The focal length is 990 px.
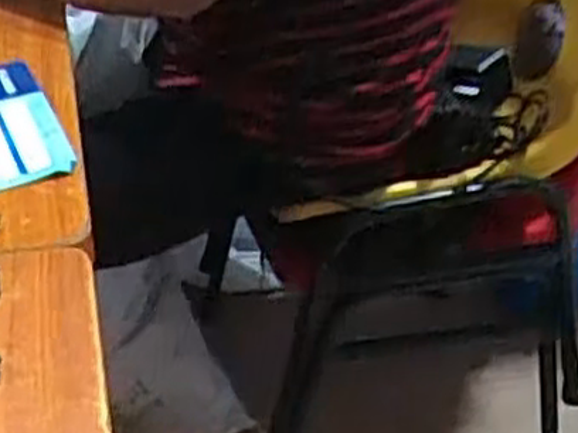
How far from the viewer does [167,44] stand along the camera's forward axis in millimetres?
996

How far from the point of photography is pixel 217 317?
155.0 centimetres

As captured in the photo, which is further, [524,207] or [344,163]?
[524,207]

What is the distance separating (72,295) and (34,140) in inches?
7.22

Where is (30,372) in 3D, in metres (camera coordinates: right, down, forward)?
(-0.129, 0.079, 0.486)

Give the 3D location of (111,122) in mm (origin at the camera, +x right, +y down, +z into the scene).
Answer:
(-167, -90, 933)

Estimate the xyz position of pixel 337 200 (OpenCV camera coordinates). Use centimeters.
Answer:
(4.4, -1.5, 99.1)

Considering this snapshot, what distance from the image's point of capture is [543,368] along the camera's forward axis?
47.33 inches

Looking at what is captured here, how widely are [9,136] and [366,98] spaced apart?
0.366 m

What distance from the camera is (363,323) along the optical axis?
107.6cm

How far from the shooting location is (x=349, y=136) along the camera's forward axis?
95.4cm

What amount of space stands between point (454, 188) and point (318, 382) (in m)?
0.260

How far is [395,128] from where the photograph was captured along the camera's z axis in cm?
99.3

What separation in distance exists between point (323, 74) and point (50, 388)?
19.19 inches

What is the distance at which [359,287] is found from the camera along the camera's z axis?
1.038 m

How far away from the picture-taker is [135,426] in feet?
3.839

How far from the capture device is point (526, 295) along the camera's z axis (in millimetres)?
1129

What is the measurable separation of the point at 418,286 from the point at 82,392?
0.629 meters

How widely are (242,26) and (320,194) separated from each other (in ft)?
0.578

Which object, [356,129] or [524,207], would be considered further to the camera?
[524,207]
